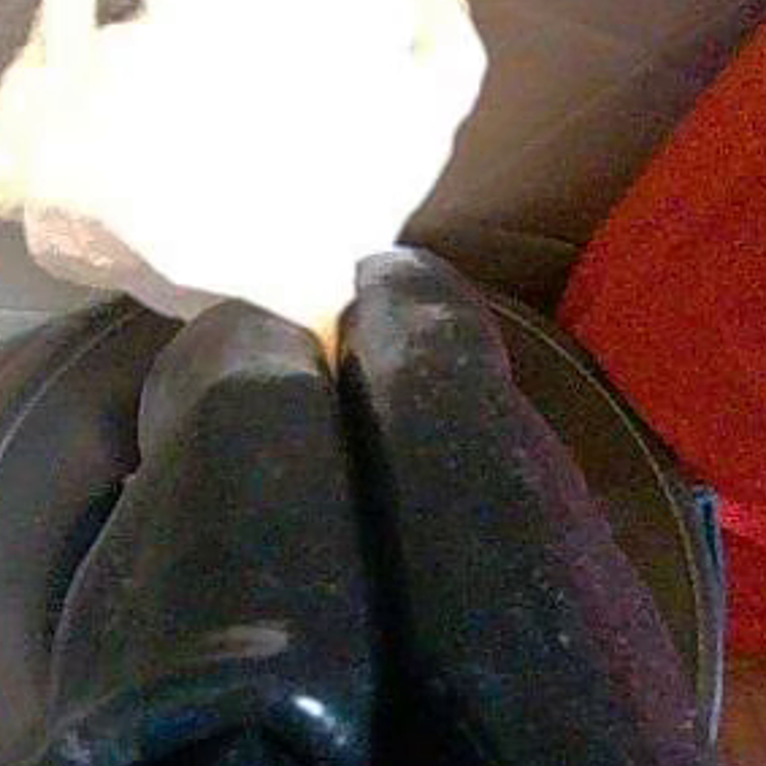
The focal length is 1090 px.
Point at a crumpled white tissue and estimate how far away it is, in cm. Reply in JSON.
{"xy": [236, 96], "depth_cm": 9.3}
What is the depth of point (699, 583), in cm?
40.5
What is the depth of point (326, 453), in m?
0.067
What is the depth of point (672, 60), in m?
0.359
